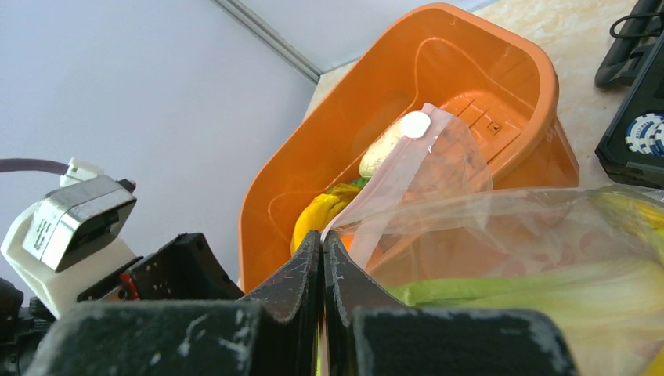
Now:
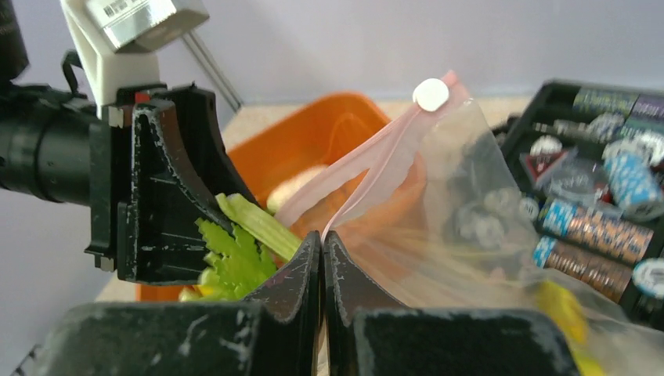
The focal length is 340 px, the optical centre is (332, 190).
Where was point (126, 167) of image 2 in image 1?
moved
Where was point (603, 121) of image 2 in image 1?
out of view
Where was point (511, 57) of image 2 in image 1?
out of view
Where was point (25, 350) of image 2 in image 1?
hidden
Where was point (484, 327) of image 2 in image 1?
on the gripper
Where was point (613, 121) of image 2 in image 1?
out of view
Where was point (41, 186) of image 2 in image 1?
moved
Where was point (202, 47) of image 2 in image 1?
[266, 28]
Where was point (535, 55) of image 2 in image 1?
out of view
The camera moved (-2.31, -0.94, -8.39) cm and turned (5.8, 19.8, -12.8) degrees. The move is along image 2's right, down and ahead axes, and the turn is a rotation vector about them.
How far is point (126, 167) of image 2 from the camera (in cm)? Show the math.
Same point in image 1: it moved, so can't triangulate
Depth by eye ≈ 17.3 cm
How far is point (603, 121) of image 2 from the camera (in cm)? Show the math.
Same point in image 1: out of view, so can't triangulate
Depth by eye ≈ 44.8 cm
